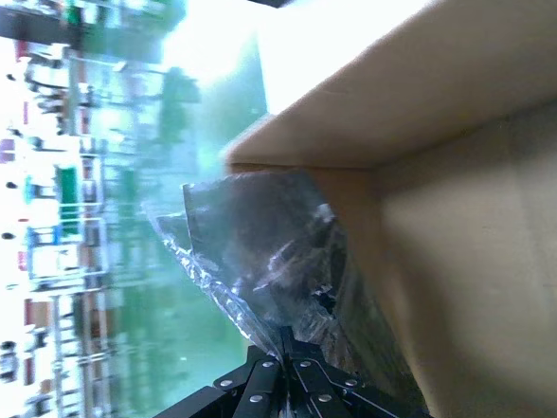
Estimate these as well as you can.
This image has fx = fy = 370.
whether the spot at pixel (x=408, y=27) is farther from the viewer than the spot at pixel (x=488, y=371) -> no
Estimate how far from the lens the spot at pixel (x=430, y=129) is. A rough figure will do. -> 26 cm
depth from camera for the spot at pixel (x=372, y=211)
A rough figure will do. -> 34 cm
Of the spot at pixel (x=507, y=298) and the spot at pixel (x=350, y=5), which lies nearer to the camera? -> the spot at pixel (x=507, y=298)
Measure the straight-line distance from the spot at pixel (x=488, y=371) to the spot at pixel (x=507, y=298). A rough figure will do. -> 6 cm
